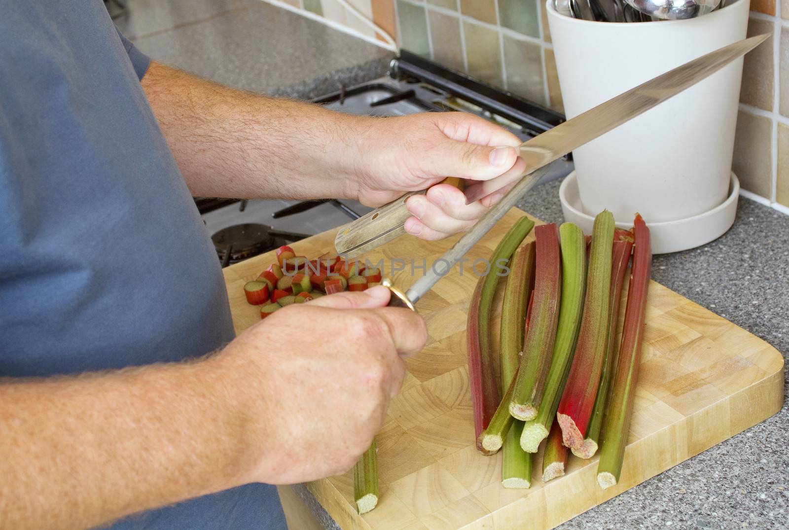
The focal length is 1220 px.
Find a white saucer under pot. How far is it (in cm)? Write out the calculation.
Pixel: (663, 229)
Opposite edges: (562, 209), (731, 226)
Apparent span = sqrt((731 - 562)**2 + (226 - 209)**2) = 170 px
True span ~ 16.2 cm
Depth = focal length * true span / apparent span = 1220 * 16.2 / 170 = 116.3 cm
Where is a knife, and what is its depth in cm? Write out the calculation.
Pixel: (549, 144)
Opposite edges: (338, 252), (767, 37)
Apparent span = sqrt((767 - 338)**2 + (252 - 37)**2) = 480 px
True span ~ 37.0 cm
Depth = focal length * true span / apparent span = 1220 * 37.0 / 480 = 94.0 cm
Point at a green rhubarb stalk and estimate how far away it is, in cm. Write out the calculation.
Pixel: (626, 364)
Opposite edges: (607, 486), (642, 219)
Apparent span = sqrt((642 - 607)**2 + (486 - 219)**2) = 269 px
True span ~ 21.4 cm
Depth = focal length * true span / apparent span = 1220 * 21.4 / 269 = 97.1 cm
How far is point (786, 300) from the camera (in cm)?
108.2
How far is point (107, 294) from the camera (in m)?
0.85
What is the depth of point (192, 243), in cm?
91.7
